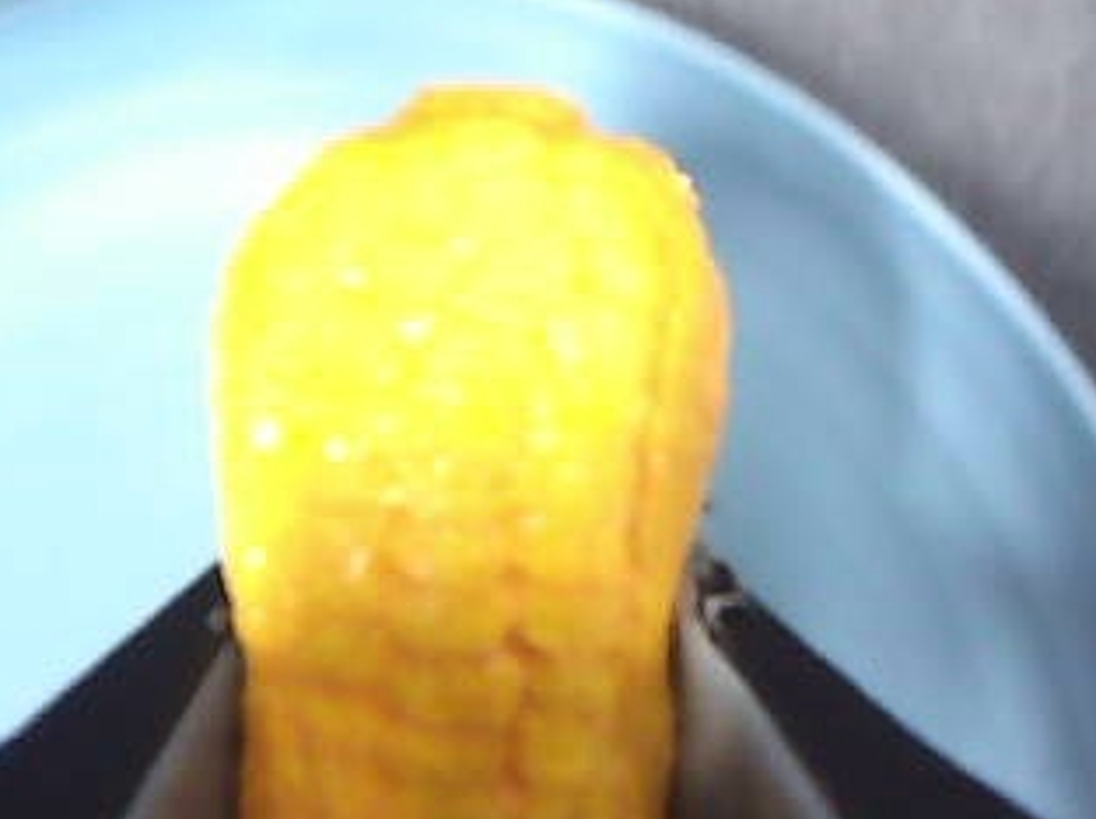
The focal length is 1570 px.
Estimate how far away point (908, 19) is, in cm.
18.4
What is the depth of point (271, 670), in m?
0.108
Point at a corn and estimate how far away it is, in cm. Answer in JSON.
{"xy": [477, 320], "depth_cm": 10.7}
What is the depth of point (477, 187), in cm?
11.1
